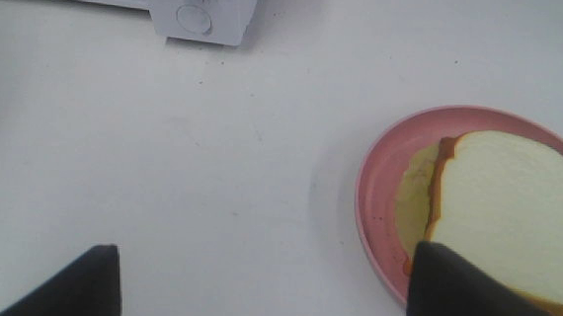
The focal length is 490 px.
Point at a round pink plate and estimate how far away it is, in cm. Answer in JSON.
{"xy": [384, 165], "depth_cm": 43.1}
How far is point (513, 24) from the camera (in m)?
0.545
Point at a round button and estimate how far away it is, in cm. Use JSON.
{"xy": [196, 21], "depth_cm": 49.2}
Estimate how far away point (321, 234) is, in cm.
41.1
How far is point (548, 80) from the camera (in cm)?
50.0
